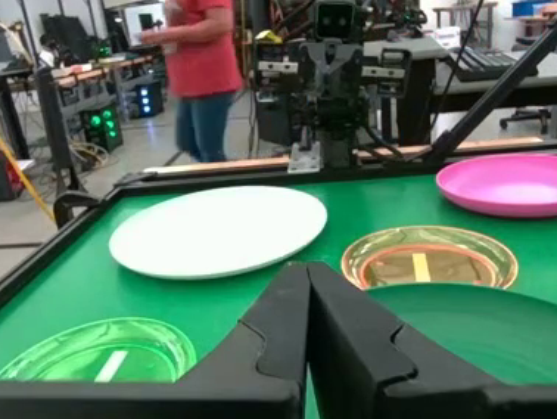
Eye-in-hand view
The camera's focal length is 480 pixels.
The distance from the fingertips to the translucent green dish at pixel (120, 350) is 13.0 inches.
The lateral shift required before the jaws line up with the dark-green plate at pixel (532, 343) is 6.9 inches to the right.
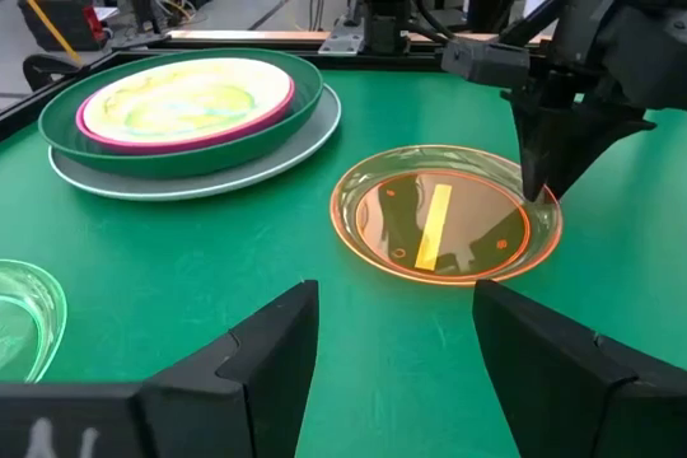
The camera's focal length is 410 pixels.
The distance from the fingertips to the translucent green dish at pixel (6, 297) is 10.1 inches.
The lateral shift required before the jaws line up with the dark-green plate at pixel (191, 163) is 5.4 inches to the left.
